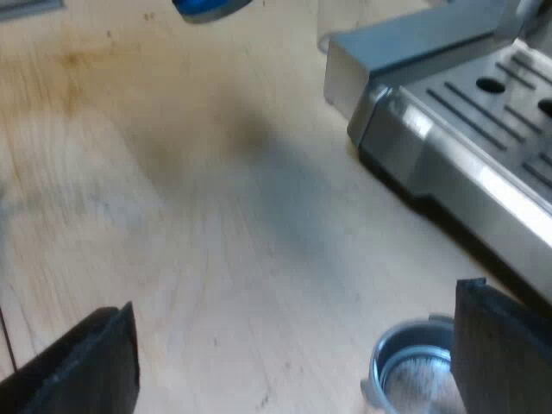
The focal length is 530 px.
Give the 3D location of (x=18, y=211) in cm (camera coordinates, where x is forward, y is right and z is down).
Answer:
(33.4, -16.6, -0.3)

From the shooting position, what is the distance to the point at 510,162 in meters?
0.30

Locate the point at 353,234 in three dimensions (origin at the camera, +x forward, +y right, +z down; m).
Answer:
(0.332, 0.044, 0.011)

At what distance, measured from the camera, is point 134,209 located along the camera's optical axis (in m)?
0.34

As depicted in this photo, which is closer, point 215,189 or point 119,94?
point 215,189

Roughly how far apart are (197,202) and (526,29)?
258 millimetres

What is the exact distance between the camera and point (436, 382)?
250 millimetres

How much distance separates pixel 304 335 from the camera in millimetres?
283

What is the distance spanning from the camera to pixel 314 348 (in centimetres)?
27.8

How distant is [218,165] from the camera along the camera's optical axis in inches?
14.59

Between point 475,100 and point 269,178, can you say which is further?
point 269,178

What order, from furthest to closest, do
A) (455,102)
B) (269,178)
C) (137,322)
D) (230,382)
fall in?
1. (269,178)
2. (455,102)
3. (137,322)
4. (230,382)

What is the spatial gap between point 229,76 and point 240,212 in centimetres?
15.6

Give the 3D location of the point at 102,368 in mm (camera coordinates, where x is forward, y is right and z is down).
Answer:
(87, -30, 25)

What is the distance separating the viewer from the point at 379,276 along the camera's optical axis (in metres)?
0.31

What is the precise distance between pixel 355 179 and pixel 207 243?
0.11 meters

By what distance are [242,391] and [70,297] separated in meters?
0.11

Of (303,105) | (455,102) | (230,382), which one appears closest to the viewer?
(230,382)

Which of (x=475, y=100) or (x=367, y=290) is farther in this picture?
(x=475, y=100)

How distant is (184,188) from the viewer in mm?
353

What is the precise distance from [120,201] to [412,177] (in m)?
0.19

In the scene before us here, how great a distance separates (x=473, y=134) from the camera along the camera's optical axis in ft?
1.02

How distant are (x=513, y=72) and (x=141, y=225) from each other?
0.873 ft
